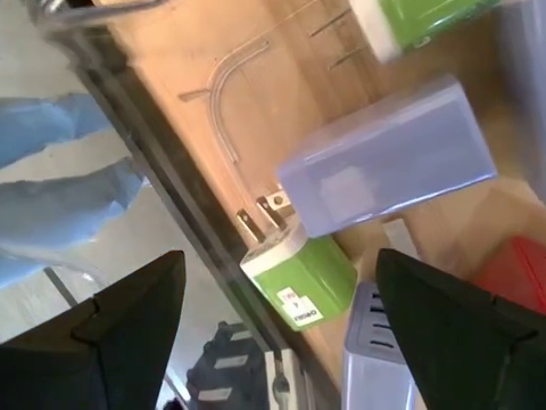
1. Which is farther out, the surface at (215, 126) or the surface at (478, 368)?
surface at (215, 126)
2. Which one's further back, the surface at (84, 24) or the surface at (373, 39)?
surface at (84, 24)
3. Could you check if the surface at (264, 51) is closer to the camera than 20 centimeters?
Yes
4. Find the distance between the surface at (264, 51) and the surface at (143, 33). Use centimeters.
5.8
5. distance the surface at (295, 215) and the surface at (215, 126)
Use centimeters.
5.5
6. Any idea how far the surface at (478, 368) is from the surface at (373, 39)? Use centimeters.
8.7
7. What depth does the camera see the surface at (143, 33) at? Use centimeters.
16.1
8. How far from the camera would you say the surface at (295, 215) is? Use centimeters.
17.1
